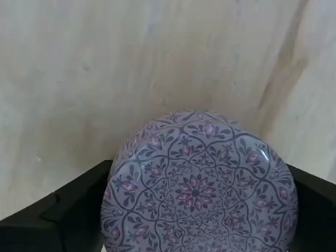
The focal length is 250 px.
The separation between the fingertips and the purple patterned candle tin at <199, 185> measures 3.9 centimeters.
